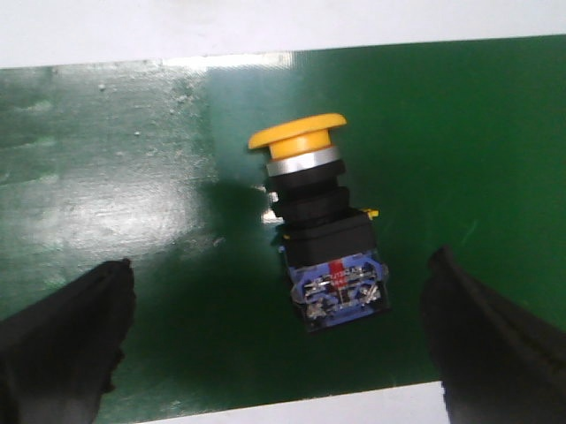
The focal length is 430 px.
What's the distance from my viewpoint to the spot at x=88, y=176? Round it. Reply in plain English. Answer: From the lens, the spot at x=88, y=176 is about 18 cm away.
Find the distance between the spot at x=54, y=93 and the camera. Round it. Reply in plain English. Answer: The range from the camera to the spot at x=54, y=93 is 18 cm.
Less than 10 cm between the lens and the spot at x=380, y=377? Answer yes or no. Answer: No.
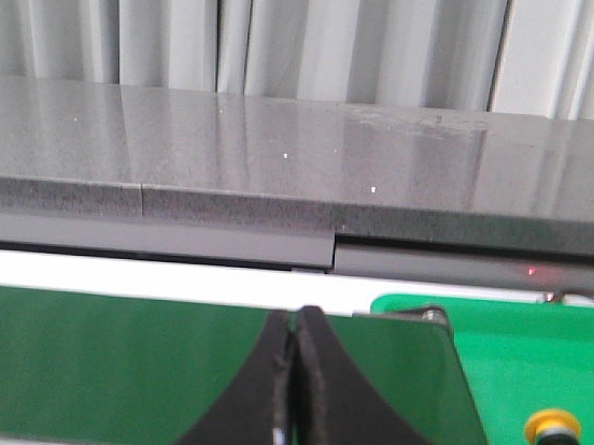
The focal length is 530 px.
What's the distance from my viewpoint to the spot at x=316, y=4? Round it. Reply in plain English. Answer: From the lens, the spot at x=316, y=4 is about 110 cm away.
Find the distance between the spot at x=568, y=420 and the camera. Round it. Reply in plain English. Answer: The range from the camera to the spot at x=568, y=420 is 38 cm.
Less than 22 cm between the lens and the spot at x=497, y=378? Answer yes or no. Answer: No.
